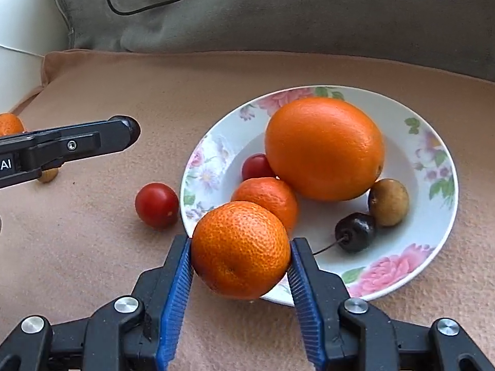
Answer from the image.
Is the red tomato seen at (156, 201) narrow enough to fit between the fingers when they open to 6.4 centimeters? Yep.
right or left: where does the plate seen at (418, 159) have to go to get to the red tomato seen at (156, 201)? Left.
